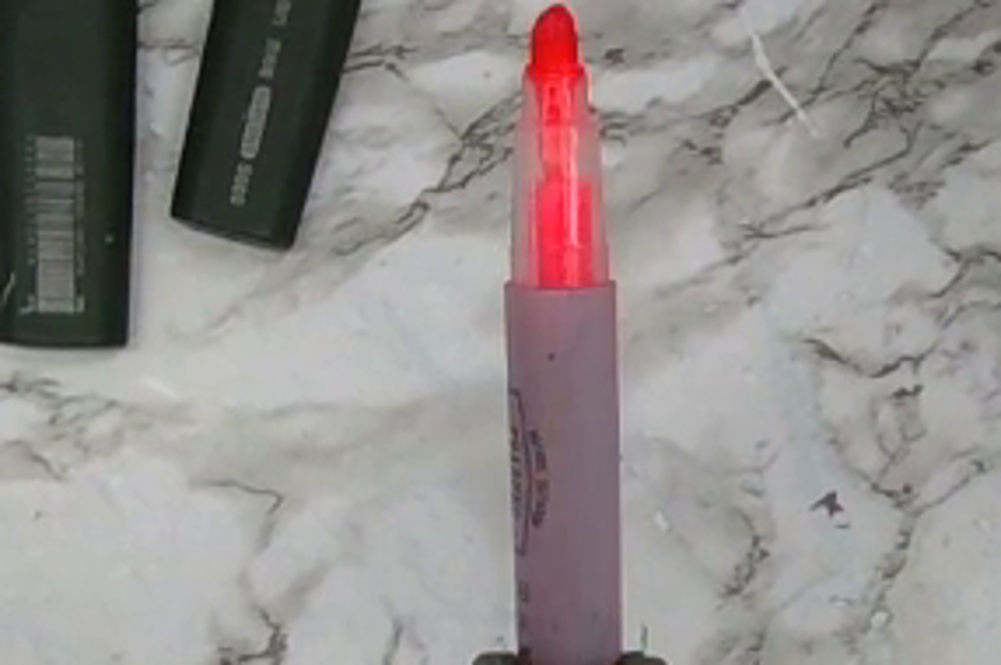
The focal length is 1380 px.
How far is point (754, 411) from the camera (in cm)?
30.0
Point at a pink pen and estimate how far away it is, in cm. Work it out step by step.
Pixel: (558, 302)
Endpoints: (511, 491), (616, 487)
Size in the image = √((616 − 511)² + (491 − 487)²) = 105 px
Physical size ≈ 1.0 cm
Distance from the camera = focal length × physical size / size in the image = 1380 × 1.0 / 105 = 13.1 cm
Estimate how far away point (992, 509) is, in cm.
31.4
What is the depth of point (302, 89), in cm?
26.5
